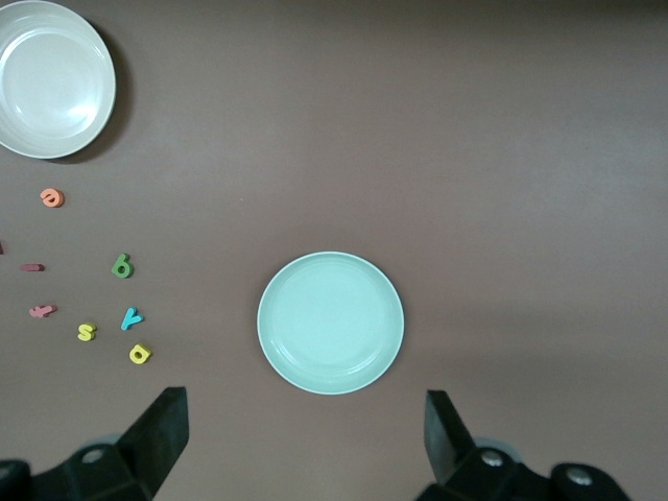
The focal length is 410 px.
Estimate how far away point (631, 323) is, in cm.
55.2
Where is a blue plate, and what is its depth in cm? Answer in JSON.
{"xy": [330, 313], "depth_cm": 56.2}
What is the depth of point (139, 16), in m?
0.535
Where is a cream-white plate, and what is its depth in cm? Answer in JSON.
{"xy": [56, 67], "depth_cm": 54.0}
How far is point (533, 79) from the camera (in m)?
0.526
